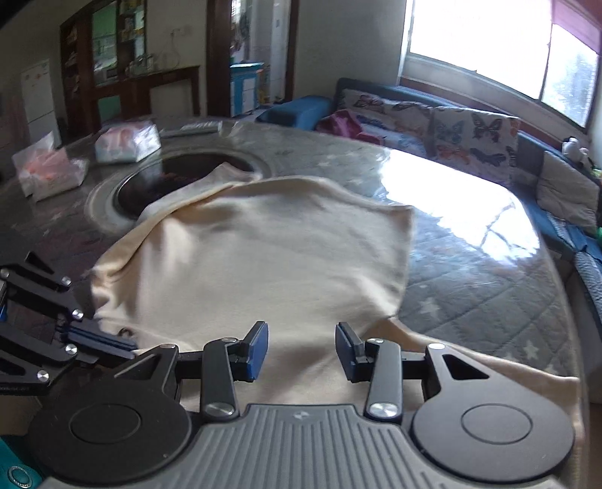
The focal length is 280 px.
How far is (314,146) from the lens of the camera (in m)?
0.537

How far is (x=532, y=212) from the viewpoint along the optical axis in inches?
46.54

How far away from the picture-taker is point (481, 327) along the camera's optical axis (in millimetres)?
226

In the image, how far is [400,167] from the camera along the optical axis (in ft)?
1.618

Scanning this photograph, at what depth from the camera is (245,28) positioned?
2817 millimetres

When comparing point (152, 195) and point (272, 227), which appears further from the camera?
point (152, 195)

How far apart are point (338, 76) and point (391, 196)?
1.787 meters

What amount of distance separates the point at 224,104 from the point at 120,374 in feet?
9.167

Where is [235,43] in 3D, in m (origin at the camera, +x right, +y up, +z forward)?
(-0.854, 2.839, 2.756)

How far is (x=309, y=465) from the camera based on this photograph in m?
0.042

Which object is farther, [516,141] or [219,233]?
[516,141]

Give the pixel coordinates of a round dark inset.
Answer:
(169, 177)

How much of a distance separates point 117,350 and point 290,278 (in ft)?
0.523

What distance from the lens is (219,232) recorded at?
0.298 m

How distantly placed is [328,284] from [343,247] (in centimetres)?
5.8

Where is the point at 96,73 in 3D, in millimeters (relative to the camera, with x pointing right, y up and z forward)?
(-3218, 2944, 2739)

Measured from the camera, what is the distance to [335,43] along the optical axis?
5.055 ft

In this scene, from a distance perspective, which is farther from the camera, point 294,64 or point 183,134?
point 294,64
